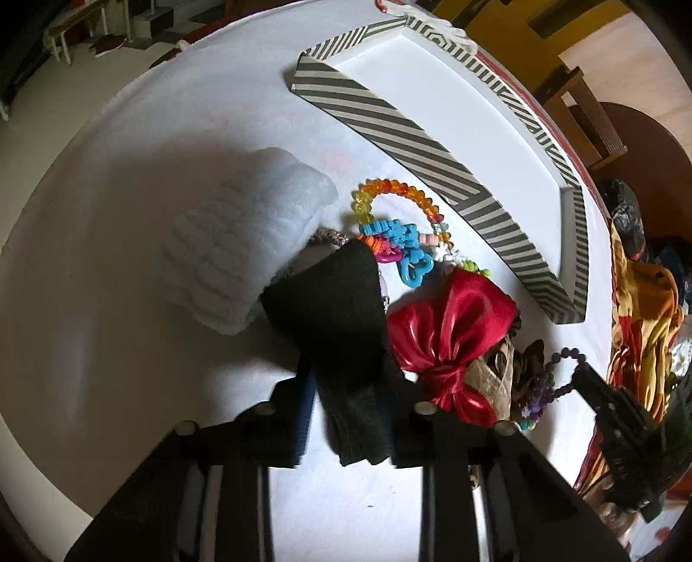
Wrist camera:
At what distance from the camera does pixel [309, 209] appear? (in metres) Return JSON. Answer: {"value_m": 0.103}
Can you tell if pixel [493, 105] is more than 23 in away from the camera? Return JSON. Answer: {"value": false}
